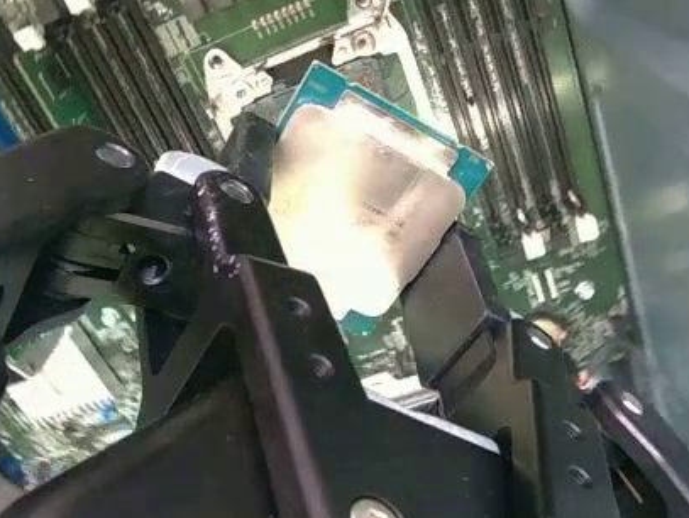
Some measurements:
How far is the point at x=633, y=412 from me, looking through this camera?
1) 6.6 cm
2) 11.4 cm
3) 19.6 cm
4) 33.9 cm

2

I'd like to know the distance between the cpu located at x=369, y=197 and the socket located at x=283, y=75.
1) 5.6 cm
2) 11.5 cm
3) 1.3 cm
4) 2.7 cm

2

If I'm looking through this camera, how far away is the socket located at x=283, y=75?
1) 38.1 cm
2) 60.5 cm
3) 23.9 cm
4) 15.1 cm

3

